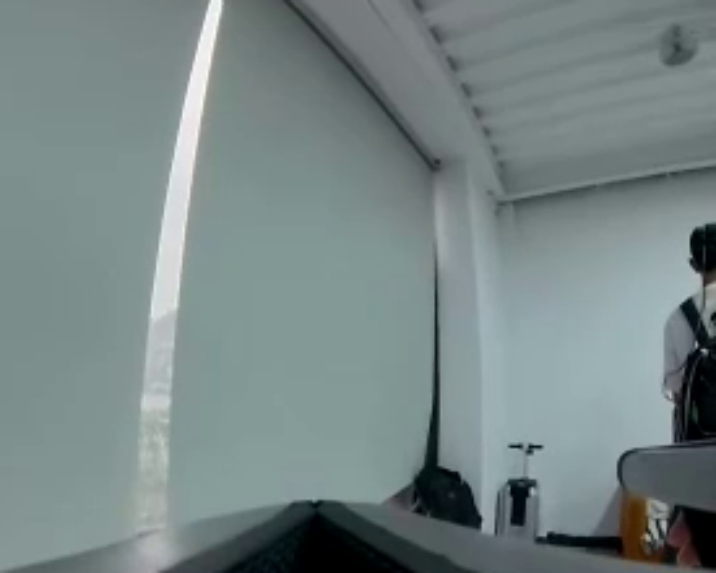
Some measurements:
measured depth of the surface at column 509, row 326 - 3120 mm
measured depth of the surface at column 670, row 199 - 2811 mm
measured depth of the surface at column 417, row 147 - 2517 mm
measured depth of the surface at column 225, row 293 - 916 mm
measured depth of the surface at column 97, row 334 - 637 mm
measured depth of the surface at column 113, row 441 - 621 mm
